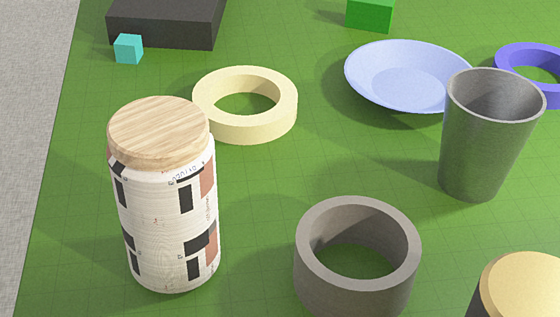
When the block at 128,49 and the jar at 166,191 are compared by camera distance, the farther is the block.
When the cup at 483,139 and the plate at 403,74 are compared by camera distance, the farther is the plate.
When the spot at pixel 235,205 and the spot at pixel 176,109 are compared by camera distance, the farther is the spot at pixel 235,205.
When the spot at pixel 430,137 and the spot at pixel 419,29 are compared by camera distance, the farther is the spot at pixel 419,29.
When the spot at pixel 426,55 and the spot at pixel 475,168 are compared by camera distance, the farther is the spot at pixel 426,55.
